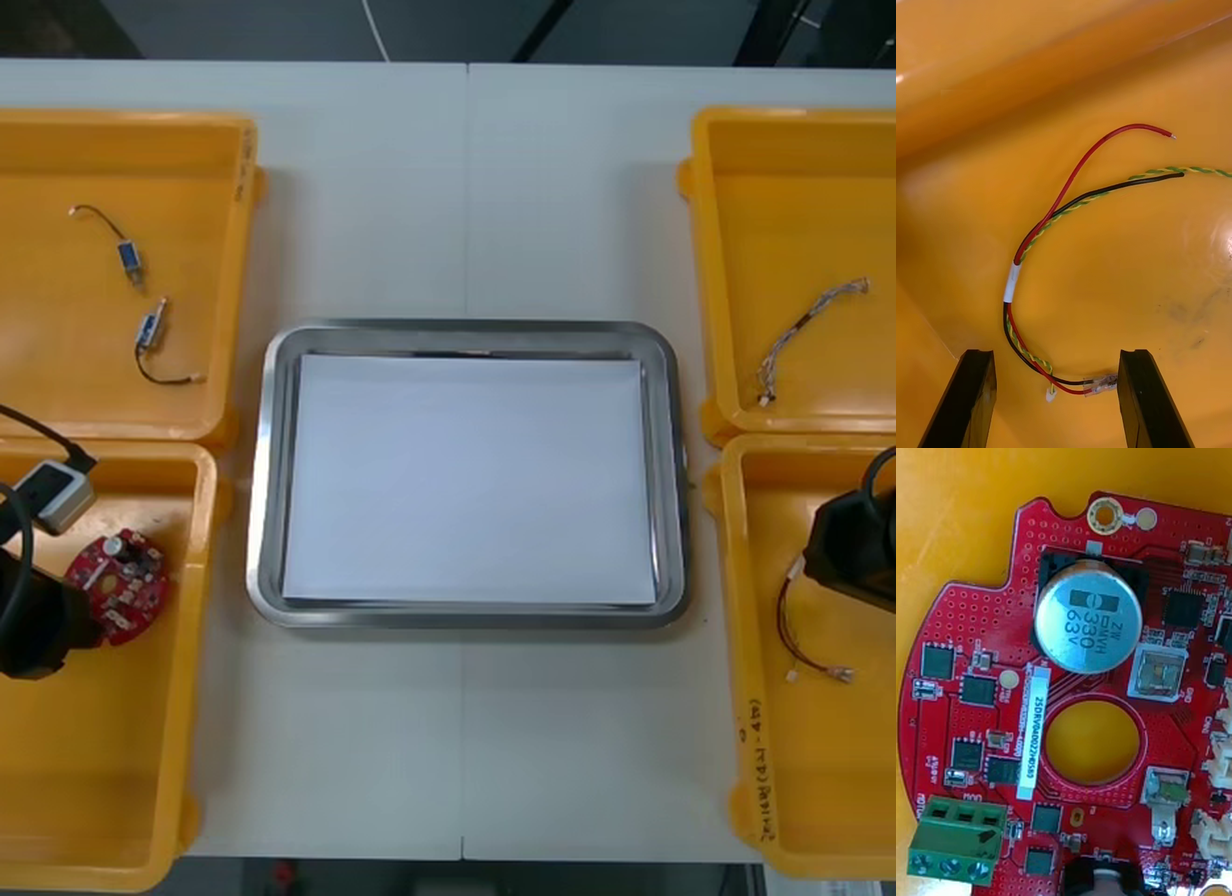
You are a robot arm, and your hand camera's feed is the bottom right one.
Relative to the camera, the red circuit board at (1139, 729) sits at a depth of 100 millimeters.
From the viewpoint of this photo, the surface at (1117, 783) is 103 millimeters away.
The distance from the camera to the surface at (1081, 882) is 104 millimeters.
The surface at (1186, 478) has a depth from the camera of 94 millimeters.
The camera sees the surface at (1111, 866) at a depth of 107 millimeters.
